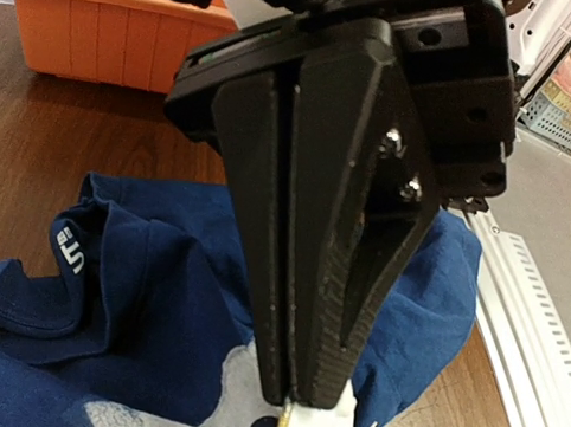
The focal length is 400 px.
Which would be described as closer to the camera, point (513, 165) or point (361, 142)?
point (361, 142)

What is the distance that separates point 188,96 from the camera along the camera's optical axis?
109 mm

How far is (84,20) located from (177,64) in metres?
0.088

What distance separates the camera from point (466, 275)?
10.84 inches

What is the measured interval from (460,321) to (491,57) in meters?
0.193

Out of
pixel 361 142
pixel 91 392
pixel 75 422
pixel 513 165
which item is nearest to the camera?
pixel 361 142

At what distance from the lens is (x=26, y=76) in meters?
0.318

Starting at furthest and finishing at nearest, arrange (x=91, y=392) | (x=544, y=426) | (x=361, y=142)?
(x=544, y=426) → (x=91, y=392) → (x=361, y=142)

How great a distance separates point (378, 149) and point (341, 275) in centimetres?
2.8

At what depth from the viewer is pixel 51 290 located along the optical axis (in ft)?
0.609

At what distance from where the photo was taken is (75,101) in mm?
317

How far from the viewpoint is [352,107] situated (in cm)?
8.0

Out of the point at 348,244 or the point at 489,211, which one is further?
the point at 489,211

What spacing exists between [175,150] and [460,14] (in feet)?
0.871

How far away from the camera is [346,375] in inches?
3.46

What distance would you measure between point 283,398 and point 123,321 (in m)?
0.119

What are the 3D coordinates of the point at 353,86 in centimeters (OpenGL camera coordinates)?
(1.4, 2.7, -8.0)

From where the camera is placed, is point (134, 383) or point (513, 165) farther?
point (513, 165)

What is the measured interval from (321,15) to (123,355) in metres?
0.158

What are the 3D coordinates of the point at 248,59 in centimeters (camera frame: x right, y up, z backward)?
(-1.1, 4.1, -10.2)

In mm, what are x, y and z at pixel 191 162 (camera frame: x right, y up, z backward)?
(-75, 41, -310)

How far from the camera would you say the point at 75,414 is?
11.0 centimetres

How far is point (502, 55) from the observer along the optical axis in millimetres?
85
